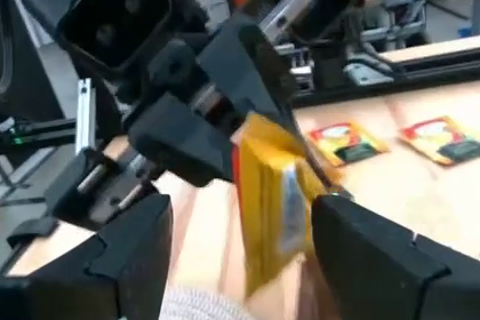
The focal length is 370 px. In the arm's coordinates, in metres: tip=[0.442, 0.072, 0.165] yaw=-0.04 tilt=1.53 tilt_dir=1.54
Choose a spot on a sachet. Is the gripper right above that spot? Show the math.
Sachet: at (274, 206)
Spot straight below the gripper: below the image
Gap right in the image ~ 0.009 m
Gap up in the image ~ -0.001 m
Image right, in the arm's axes = (cos(yaw), sin(yaw)) = (cos(-0.04), sin(-0.04)) = (0.999, -0.040)
Image up, in the arm's axes = (-sin(yaw), cos(yaw)) = (0.040, 0.999)
Move = gap right * image right + gap up * image up = 0.009 * (0.999, -0.040) + (-0.001) * (0.040, 0.999) = (0.009, -0.001) m
Goal = tip + move = (0.442, 0.072) + (0.009, -0.001) = (0.451, 0.071) m
Distance to move = sqrt(0.009**2 + (-0.001)**2) = 0.009 m
Lined up (within 0.02 m)? 0.009 < 0.02, so yes
